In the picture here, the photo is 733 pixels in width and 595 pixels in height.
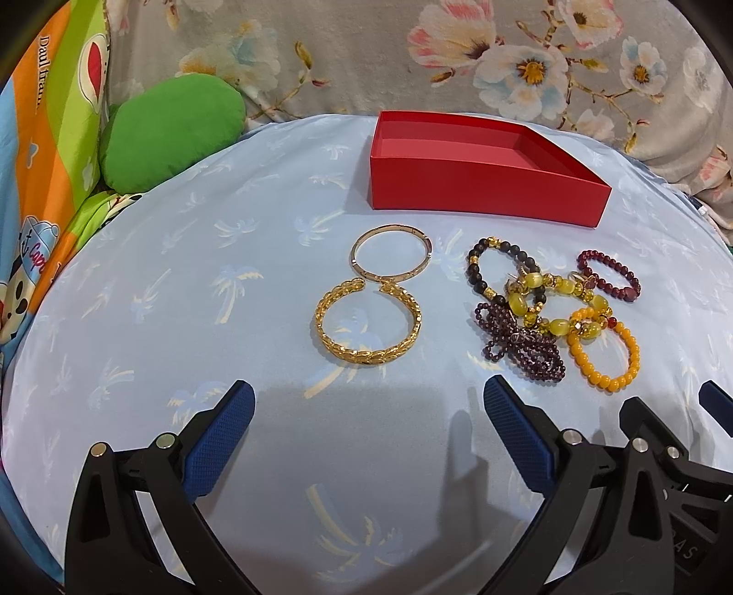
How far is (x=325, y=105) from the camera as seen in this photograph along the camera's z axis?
515 millimetres

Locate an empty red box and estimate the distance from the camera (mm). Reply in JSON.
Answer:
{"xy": [485, 192], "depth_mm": 212}

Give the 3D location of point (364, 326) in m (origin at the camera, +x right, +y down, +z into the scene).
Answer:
(-0.001, 0.016, 0.158)

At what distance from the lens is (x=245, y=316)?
0.17 m

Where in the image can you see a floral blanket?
(321, 55)

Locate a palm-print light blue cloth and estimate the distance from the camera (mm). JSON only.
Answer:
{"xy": [183, 275], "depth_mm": 196}

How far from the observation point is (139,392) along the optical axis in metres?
0.13

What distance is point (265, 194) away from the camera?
271mm

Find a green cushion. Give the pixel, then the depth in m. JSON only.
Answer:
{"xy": [170, 133], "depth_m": 0.356}

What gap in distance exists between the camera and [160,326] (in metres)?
0.16

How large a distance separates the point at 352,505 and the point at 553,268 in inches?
7.96

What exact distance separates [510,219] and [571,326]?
0.12m

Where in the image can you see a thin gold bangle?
[390, 227]

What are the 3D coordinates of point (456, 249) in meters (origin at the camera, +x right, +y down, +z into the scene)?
(0.065, -0.035, 0.197)

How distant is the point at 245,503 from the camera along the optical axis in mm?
93

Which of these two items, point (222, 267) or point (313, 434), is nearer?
point (313, 434)

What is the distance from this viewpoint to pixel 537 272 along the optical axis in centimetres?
16.0

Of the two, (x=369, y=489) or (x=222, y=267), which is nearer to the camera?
(x=369, y=489)

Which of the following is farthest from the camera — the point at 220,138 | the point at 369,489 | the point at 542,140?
the point at 220,138

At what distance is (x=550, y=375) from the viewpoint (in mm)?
123

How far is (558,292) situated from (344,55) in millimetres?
571

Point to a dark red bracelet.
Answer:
(627, 293)

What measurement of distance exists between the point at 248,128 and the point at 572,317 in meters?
0.72
